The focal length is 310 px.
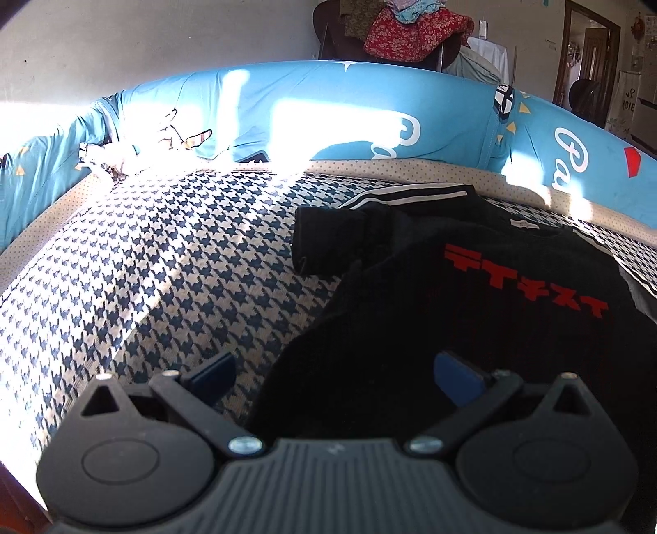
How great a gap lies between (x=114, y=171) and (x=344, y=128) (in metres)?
0.436

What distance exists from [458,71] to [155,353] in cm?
140.9

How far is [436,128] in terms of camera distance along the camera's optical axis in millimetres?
395

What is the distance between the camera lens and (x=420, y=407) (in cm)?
19.2

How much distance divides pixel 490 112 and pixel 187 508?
518 millimetres

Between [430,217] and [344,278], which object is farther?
[430,217]

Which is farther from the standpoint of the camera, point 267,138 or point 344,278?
point 267,138

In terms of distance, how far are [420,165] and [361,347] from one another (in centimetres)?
31.8

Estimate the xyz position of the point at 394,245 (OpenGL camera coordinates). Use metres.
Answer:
(0.055, 0.035, -0.277)

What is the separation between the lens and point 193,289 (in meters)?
0.274

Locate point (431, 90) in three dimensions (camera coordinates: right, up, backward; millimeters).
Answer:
(144, 290, -377)

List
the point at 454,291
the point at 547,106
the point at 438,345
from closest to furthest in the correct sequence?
the point at 438,345 → the point at 454,291 → the point at 547,106

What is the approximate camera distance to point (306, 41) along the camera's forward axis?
1111 millimetres

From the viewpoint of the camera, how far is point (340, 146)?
0.419 metres

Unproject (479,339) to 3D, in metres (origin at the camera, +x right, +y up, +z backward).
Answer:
(0.120, -0.047, -0.232)

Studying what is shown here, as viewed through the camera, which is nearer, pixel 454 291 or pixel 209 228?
pixel 454 291

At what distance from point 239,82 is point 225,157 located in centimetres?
13.4

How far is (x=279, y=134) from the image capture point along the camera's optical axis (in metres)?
0.426

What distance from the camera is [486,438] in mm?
58

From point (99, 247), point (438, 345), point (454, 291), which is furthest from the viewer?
point (99, 247)

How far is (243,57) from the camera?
0.837 meters

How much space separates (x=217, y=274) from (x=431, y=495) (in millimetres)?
282

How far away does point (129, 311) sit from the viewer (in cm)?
24.7
